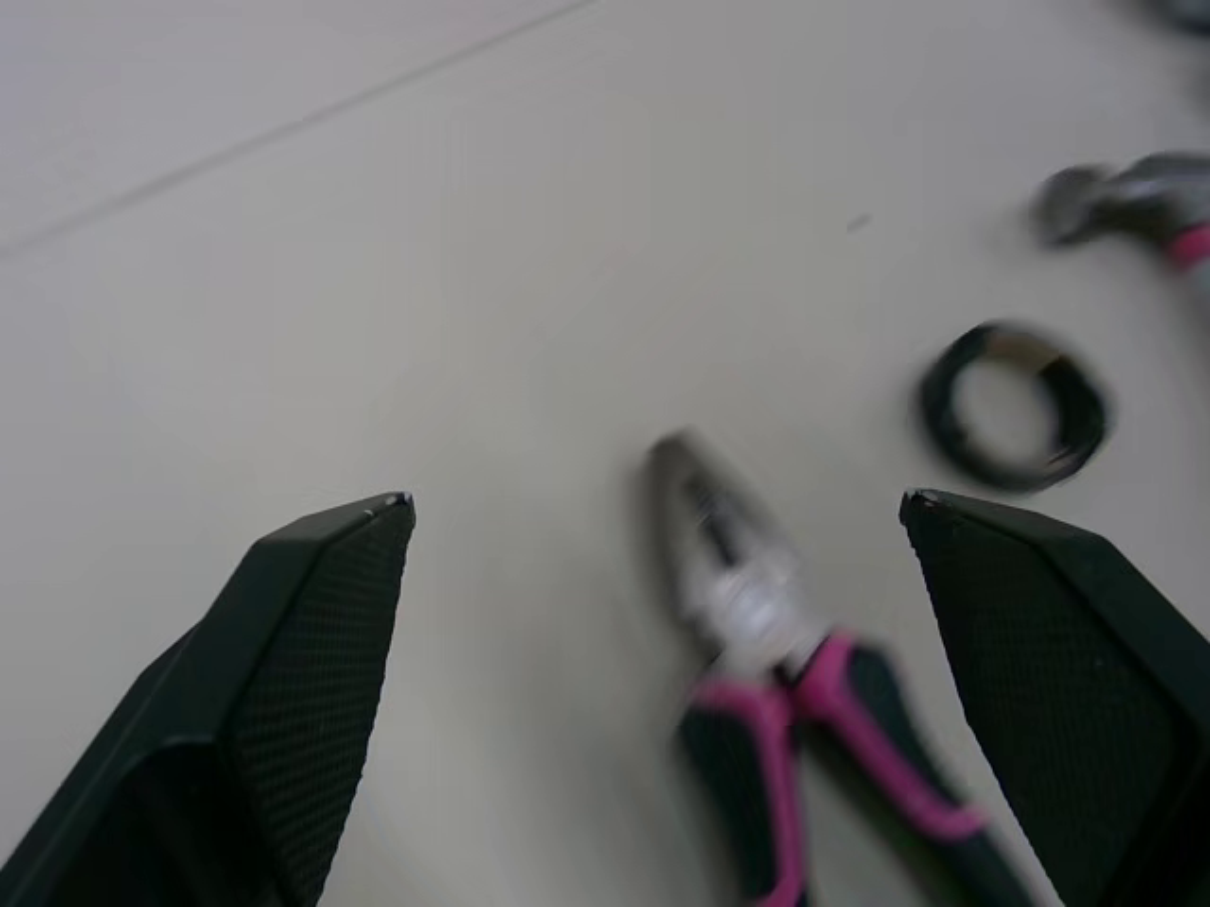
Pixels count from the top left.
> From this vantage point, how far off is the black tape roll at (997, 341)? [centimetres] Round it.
18 centimetres
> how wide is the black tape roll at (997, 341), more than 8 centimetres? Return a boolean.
false
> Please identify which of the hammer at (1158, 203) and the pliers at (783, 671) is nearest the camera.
the pliers
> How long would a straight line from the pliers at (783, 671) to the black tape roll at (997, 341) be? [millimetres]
104 millimetres
